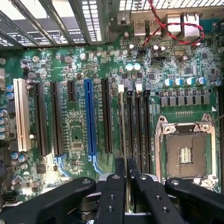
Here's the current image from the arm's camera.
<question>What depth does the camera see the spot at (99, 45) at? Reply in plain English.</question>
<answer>Approximately 22.8 centimetres.</answer>
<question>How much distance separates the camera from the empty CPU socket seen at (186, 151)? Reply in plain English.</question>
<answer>It's roughly 23.0 centimetres from the lens.</answer>
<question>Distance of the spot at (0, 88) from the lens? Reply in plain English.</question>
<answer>22.2 centimetres from the camera.</answer>
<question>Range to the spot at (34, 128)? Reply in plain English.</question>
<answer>Close to 23.0 centimetres.</answer>
